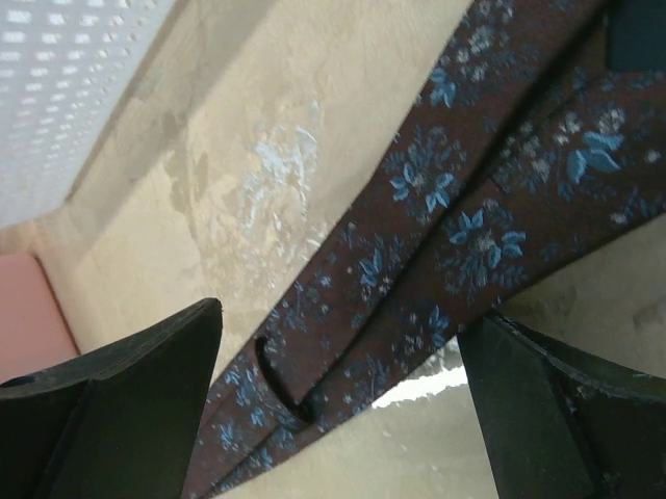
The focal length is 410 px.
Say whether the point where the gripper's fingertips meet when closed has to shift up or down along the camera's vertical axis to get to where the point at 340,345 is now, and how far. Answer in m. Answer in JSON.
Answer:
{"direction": "down", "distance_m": 0.021}

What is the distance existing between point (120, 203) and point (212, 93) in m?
0.128

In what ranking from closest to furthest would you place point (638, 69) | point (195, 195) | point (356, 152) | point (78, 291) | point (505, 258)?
point (638, 69), point (505, 258), point (356, 152), point (195, 195), point (78, 291)

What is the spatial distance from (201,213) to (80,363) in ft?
0.527

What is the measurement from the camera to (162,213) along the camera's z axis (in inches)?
10.16

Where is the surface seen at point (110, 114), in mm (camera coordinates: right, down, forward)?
(-153, -94, 270)

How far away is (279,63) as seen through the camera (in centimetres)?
18.1

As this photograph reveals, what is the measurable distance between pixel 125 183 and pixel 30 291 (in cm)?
20.0

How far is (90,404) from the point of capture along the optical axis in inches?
2.83

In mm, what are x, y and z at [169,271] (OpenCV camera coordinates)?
(-113, 10, 267)

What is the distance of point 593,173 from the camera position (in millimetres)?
115

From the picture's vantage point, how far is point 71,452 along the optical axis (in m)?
0.068

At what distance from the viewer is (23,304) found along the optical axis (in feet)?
1.228

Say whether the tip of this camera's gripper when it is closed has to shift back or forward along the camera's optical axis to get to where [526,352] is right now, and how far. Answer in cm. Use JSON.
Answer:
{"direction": "back", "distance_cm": 5.4}

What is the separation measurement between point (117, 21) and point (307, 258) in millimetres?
141

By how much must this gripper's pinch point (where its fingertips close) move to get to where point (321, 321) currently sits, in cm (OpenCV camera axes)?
(-0.8, 1.1, 3.3)

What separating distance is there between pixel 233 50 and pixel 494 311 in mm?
167

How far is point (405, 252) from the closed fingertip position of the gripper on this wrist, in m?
0.032

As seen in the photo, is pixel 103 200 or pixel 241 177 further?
pixel 103 200

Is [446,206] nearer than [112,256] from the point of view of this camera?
Yes

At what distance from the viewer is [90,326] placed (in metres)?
0.363

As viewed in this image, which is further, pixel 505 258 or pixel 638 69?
pixel 505 258

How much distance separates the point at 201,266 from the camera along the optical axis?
0.802 ft

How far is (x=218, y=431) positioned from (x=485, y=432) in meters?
0.176

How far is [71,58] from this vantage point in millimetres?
187

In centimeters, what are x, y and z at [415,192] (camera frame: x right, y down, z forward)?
(2.6, -2.2, 14.5)

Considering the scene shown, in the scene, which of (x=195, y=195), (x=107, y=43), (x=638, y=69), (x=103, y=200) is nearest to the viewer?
(x=638, y=69)
